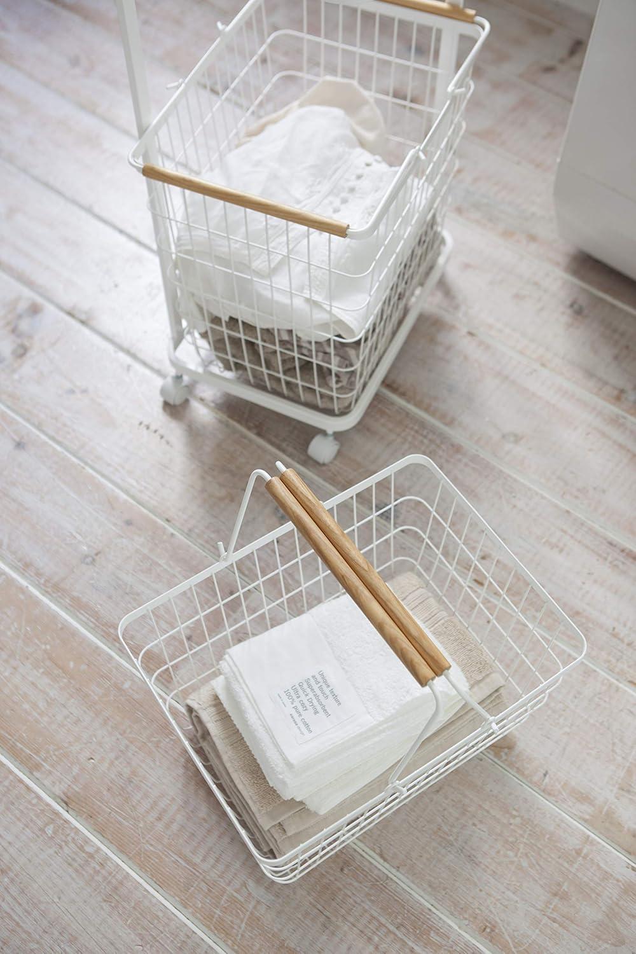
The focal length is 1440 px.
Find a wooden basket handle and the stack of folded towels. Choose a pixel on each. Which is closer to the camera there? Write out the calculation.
Wooden basket handle: pixel (366, 572), depth ≈ 109.7 cm
Stack of folded towels: pixel (330, 715), depth ≈ 125.3 cm
Compare the depths: 109.7 < 125.3
Closer: wooden basket handle
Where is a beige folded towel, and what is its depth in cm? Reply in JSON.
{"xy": [293, 813], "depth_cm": 126.0}
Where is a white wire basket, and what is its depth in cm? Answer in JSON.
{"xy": [299, 584], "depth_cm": 147.7}
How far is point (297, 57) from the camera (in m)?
1.923
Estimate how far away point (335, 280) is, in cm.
139.3
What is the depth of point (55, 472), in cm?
156.1
